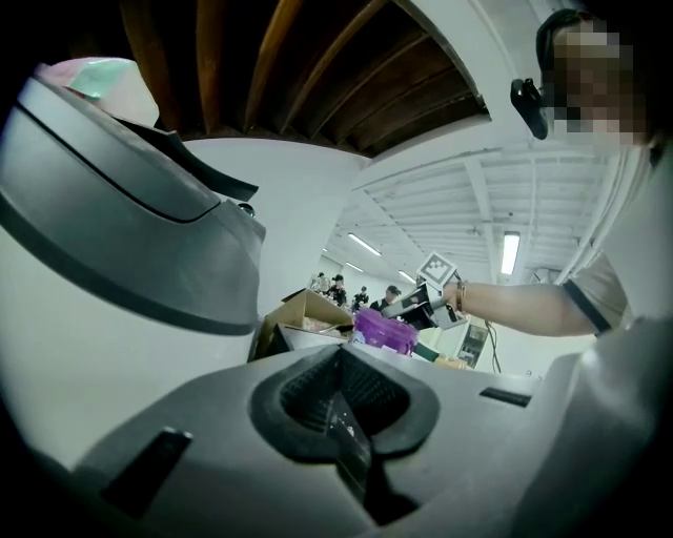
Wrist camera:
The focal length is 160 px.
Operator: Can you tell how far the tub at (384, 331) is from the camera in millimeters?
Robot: 308 mm
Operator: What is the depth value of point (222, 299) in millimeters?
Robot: 91 mm
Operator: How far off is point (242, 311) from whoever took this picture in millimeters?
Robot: 112 mm
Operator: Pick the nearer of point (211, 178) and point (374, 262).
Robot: point (211, 178)
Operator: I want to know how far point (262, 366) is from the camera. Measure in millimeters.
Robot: 72 mm
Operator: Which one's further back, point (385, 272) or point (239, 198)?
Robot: point (385, 272)
